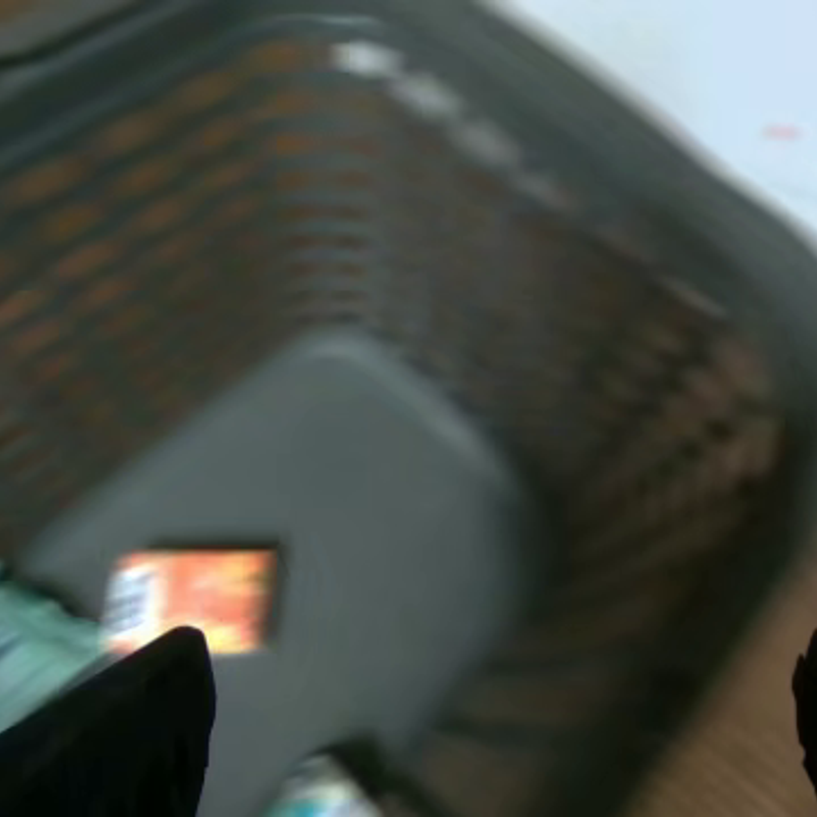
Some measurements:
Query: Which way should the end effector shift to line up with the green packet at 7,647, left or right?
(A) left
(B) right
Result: (A) left
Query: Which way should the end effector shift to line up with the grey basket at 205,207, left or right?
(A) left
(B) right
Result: (A) left
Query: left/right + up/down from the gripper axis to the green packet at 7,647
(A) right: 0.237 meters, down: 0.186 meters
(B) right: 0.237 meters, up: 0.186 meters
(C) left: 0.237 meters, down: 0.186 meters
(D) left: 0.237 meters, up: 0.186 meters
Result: (C) left: 0.237 meters, down: 0.186 meters
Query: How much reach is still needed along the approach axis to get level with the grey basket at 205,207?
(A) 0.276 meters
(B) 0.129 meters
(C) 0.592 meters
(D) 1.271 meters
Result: (A) 0.276 meters
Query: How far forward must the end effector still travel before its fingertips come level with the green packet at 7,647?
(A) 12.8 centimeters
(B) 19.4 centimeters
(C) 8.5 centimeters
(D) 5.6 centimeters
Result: (B) 19.4 centimeters
